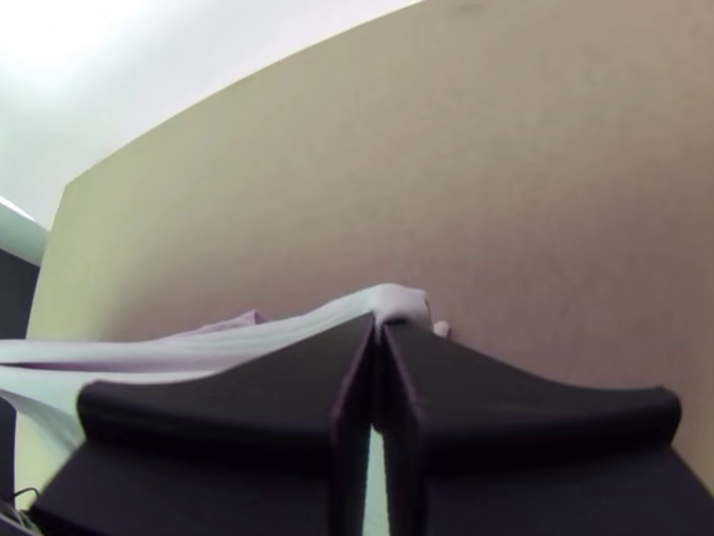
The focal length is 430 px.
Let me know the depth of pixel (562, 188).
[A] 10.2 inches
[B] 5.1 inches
A

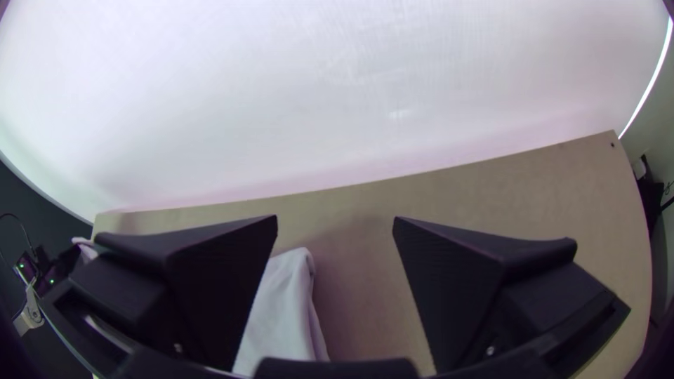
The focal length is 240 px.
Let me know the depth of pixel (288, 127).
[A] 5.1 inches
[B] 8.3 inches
B

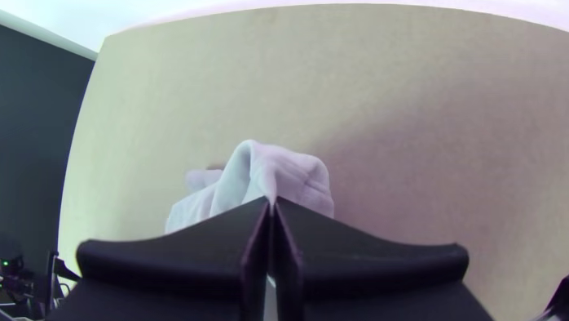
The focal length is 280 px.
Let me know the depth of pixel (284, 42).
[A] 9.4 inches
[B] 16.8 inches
A

